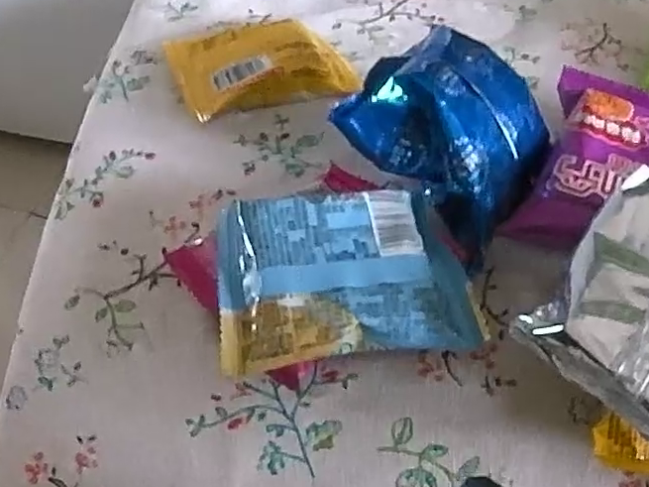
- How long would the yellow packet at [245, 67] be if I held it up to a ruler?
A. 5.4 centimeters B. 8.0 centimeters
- B. 8.0 centimeters
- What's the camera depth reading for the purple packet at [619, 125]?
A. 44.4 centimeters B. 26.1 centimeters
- B. 26.1 centimeters
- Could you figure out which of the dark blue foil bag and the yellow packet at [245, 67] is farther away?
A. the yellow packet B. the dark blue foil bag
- A. the yellow packet
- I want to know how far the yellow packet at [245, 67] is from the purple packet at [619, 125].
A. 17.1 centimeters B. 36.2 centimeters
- A. 17.1 centimeters
